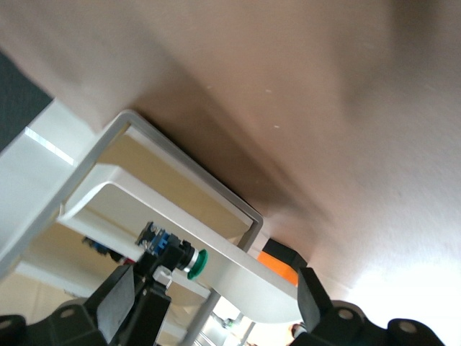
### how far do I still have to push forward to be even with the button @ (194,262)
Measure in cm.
10.6

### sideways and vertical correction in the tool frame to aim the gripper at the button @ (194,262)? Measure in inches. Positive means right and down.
-1.1, 1.3

